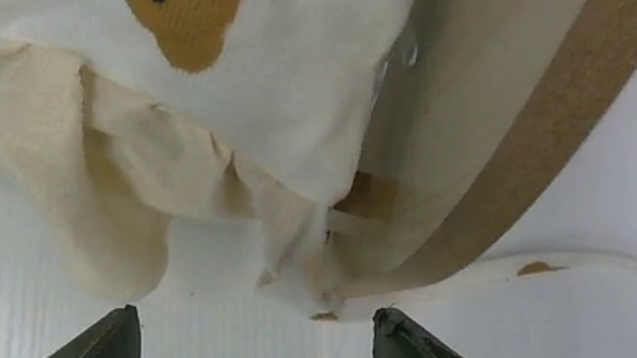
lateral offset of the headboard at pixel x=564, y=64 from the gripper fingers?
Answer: right: 4.5 centimeters
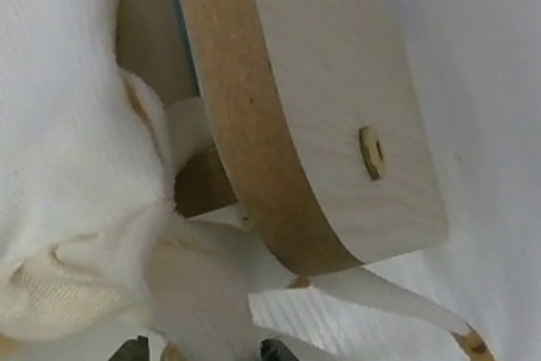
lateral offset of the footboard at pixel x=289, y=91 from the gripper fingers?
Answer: right: 1.4 centimeters
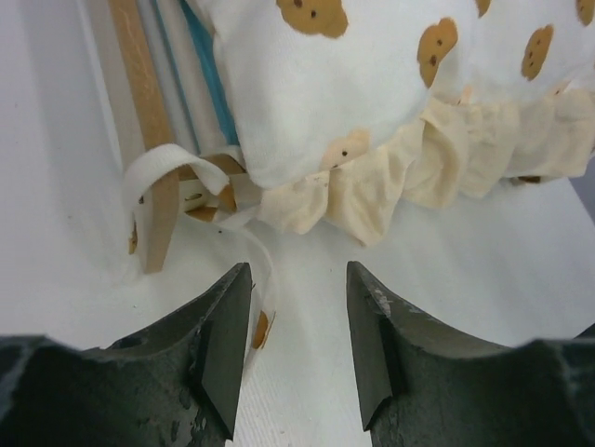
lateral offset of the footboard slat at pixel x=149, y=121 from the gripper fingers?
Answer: left: 6.3 centimeters
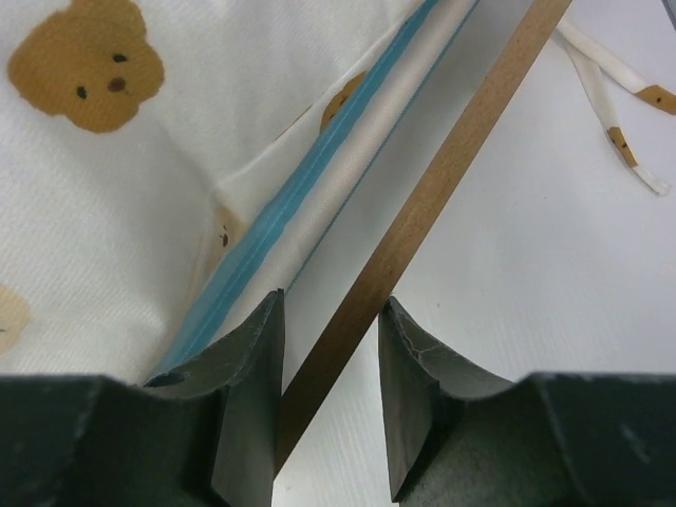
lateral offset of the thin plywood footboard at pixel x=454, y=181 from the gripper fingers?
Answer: right: 4.1 centimeters
